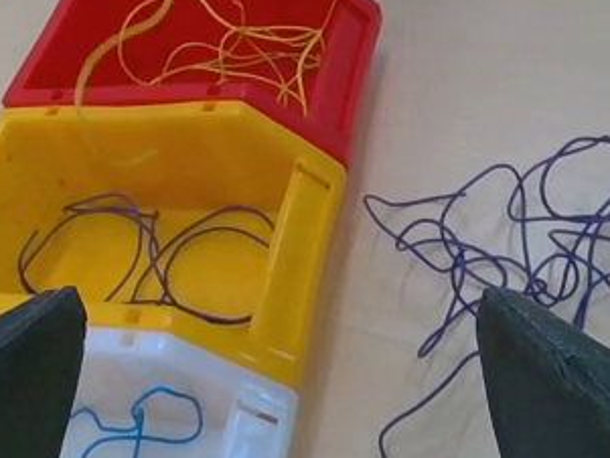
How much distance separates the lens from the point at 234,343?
32.2 cm

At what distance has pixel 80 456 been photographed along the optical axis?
0.369 meters

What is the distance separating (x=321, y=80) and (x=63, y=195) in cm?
15.5

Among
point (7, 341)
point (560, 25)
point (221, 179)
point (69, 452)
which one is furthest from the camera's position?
point (560, 25)

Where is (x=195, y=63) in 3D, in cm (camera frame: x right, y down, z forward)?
(-6.8, -10.2, 48.9)

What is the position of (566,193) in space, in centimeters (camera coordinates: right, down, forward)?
(13.0, -1.8, 39.3)

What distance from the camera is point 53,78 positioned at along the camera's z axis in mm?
436

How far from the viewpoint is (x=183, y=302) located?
404 millimetres

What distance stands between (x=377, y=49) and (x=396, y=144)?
0.078 metres

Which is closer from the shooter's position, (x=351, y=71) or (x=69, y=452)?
(x=69, y=452)

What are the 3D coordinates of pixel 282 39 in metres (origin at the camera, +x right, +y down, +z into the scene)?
(-0.013, -0.107, 0.448)

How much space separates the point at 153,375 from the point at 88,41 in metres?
0.231

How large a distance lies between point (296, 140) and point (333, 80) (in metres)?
0.054

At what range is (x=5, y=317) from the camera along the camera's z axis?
0.127 m

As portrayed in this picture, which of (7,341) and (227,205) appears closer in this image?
(7,341)

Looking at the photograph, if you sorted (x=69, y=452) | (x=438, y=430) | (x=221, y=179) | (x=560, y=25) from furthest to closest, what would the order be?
(x=560, y=25)
(x=221, y=179)
(x=69, y=452)
(x=438, y=430)

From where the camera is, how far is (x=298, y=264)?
359 millimetres

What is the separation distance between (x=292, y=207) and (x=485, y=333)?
0.229 meters

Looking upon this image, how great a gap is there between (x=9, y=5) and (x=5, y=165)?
0.861 ft

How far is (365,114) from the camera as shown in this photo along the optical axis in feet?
1.493

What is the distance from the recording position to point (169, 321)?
310 mm

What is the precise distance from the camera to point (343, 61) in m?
0.427

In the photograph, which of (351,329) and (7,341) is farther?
(351,329)
